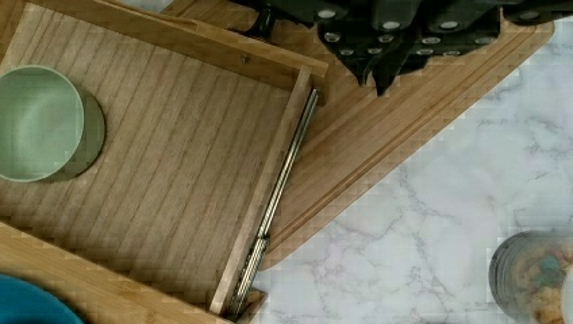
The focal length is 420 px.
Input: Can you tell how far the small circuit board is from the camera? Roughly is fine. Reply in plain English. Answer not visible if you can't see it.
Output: not visible
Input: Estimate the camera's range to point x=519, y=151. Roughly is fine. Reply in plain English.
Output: Point x=519, y=151 sits 43 centimeters from the camera.
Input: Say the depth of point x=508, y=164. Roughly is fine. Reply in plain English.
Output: In camera coordinates, point x=508, y=164 has a depth of 43 centimeters.
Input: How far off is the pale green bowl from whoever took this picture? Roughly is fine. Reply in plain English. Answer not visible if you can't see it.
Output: Looking through the camera, the pale green bowl is about 45 centimeters away.
